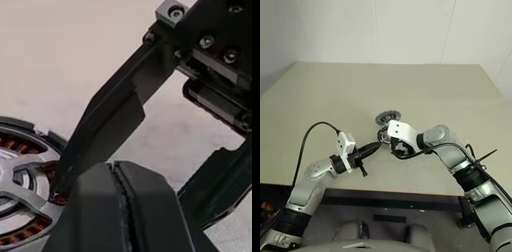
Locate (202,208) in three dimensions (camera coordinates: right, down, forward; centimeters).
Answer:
(2.5, 2.7, 14.8)

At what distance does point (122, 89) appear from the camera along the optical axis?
0.176m

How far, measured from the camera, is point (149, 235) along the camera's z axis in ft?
0.221

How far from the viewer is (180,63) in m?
0.180

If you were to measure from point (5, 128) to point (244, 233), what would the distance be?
0.123 meters

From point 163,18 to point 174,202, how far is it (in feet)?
0.388

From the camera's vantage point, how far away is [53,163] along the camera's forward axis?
18.8 centimetres

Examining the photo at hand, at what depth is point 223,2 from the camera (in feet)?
0.516

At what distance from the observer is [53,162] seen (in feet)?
0.618

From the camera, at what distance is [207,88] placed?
180mm

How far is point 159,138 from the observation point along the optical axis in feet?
0.904

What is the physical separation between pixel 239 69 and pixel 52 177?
3.24 inches

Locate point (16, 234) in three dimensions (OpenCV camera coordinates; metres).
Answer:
(-0.039, 0.039, 0.152)

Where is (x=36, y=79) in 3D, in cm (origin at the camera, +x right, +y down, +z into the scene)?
(-6.5, -3.4, 31.8)

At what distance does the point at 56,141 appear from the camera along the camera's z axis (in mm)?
199

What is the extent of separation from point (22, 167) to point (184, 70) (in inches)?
3.02
